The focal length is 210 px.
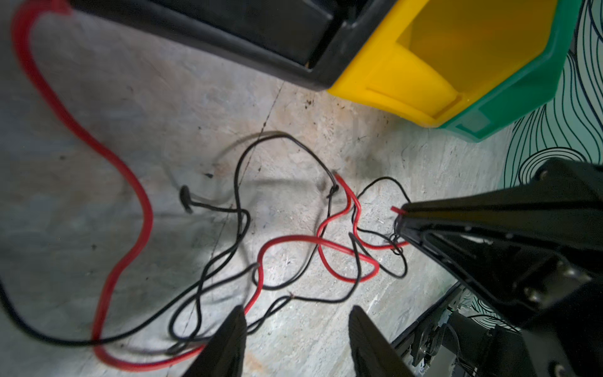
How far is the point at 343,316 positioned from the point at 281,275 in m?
0.097

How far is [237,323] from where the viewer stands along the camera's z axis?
79 mm

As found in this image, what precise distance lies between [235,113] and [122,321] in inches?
3.86

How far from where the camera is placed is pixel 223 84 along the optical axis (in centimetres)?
9.5

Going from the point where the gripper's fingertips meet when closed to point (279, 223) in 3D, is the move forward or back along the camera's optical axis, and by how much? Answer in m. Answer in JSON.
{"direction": "forward", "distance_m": 0.036}

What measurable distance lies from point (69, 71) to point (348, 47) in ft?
0.303

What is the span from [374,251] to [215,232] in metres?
0.159

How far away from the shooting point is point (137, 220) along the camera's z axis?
8.6 cm

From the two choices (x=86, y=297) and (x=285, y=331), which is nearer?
(x=86, y=297)

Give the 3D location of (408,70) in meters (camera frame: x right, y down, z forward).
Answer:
(0.056, -0.057, 0.105)

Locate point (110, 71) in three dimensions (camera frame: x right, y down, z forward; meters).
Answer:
(-0.064, -0.039, 0.073)

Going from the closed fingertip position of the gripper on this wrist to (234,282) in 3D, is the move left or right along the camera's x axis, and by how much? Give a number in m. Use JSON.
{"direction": "left", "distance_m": 0.034}

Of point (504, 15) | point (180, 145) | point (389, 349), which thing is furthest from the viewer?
point (504, 15)

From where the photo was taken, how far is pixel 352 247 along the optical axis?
0.183 meters

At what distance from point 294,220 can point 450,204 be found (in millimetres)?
90

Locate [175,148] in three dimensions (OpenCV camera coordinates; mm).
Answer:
(-51, -18, 89)

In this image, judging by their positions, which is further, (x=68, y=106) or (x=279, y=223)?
(x=279, y=223)

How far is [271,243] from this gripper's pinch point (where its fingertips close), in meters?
0.043

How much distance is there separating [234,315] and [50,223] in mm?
69

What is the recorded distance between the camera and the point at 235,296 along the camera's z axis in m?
0.121

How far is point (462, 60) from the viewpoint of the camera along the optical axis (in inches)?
5.62

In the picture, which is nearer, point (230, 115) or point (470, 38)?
point (230, 115)

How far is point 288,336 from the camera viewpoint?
0.513 feet

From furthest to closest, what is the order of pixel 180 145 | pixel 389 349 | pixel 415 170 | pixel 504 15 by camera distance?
pixel 415 170 > pixel 504 15 > pixel 180 145 > pixel 389 349

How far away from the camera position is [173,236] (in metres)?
0.095

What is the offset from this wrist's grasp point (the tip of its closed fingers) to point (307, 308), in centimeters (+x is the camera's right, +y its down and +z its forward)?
(0.9, 3.1, 6.9)

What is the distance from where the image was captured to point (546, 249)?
0.091 m
